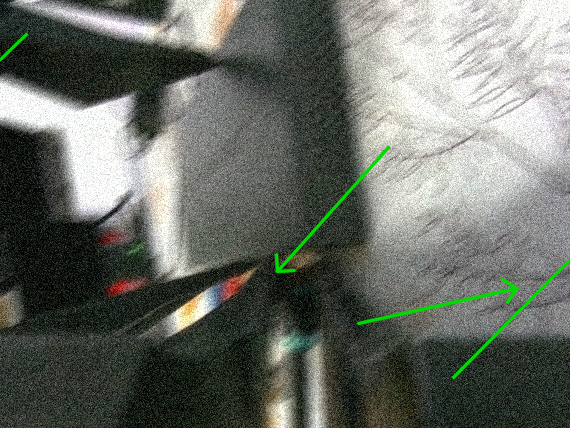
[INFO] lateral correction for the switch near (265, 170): Left.
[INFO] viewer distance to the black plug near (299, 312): 5 inches.
